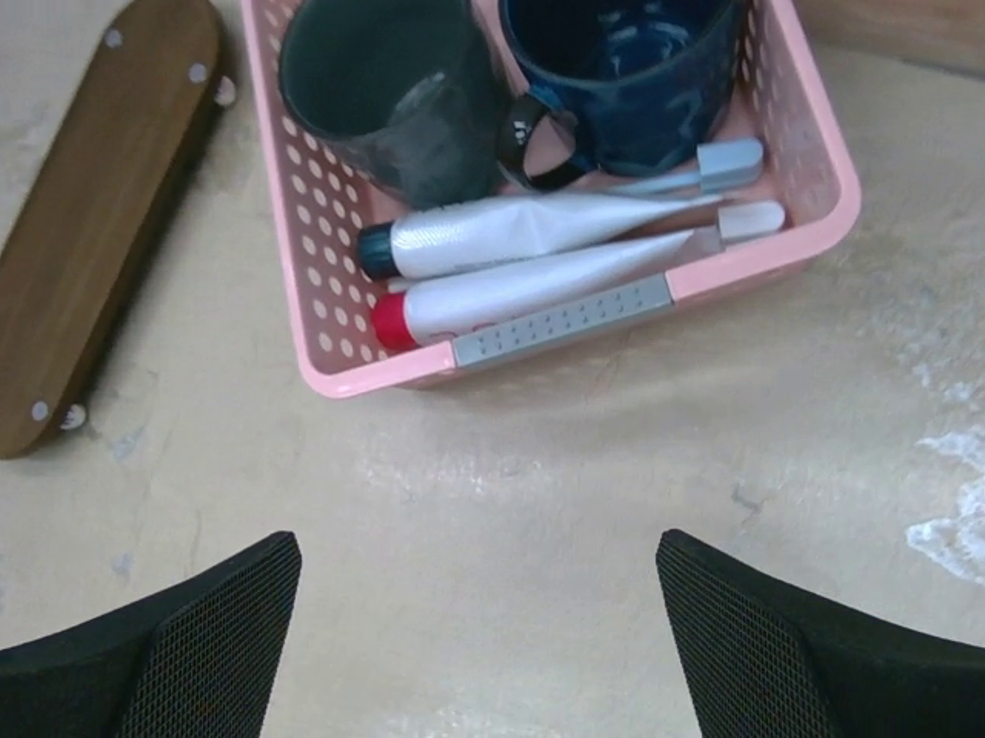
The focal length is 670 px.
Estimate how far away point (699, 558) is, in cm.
11.8
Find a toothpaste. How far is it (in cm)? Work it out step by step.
Position in the image: (484, 234)
Edges: (358, 259), (662, 198)
Size in the image = sqrt((662 - 358)**2 + (259 - 198)**2) = 310 px
Physical size ~ 14.0 cm
Depth = focal length * physical size / size in the image = 670 * 14.0 / 310 = 30.3 cm
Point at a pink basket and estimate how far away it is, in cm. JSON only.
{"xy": [330, 203], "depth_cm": 31.7}
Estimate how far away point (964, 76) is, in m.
0.28
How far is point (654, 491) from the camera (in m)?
0.29
